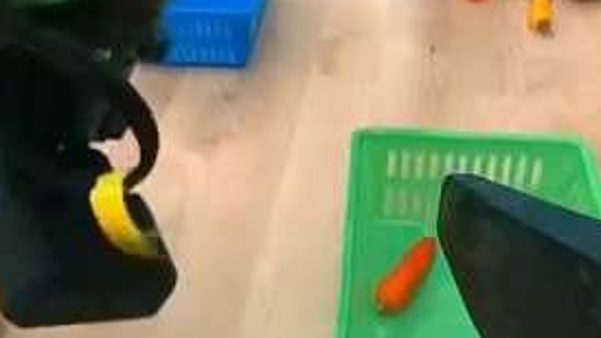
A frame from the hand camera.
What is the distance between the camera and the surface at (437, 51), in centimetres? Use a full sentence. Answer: The camera is separated from the surface at (437, 51) by 54.7 centimetres.
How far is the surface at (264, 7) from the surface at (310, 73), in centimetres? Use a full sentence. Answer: The estimated distance from the surface at (310, 73) to the surface at (264, 7) is 9.6 centimetres.
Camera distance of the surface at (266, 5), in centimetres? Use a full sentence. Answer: In this image, the depth of the surface at (266, 5) is roughly 60.3 centimetres.
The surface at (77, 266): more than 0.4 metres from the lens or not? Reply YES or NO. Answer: NO.
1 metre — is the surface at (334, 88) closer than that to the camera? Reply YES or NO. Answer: YES.
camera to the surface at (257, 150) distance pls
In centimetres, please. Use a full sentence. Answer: The distance between the lens and the surface at (257, 150) is 47.0 centimetres.
